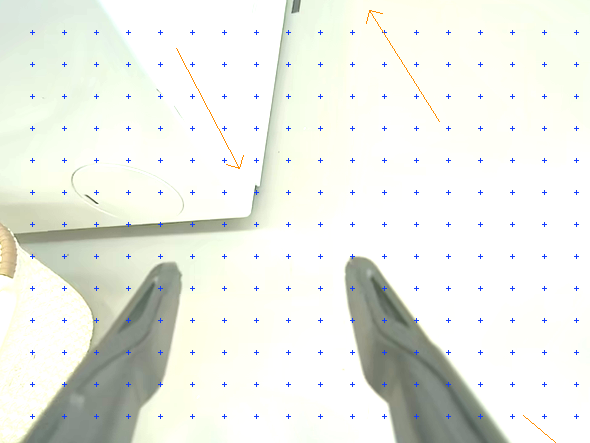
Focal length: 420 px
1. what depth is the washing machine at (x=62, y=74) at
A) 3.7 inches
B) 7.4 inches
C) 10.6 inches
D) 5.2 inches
C
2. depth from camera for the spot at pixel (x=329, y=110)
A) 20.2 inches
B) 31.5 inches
A
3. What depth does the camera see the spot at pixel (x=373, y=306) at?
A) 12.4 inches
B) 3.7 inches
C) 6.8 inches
B
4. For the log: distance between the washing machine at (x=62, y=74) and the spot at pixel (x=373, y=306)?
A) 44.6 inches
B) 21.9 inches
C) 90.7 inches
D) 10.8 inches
D
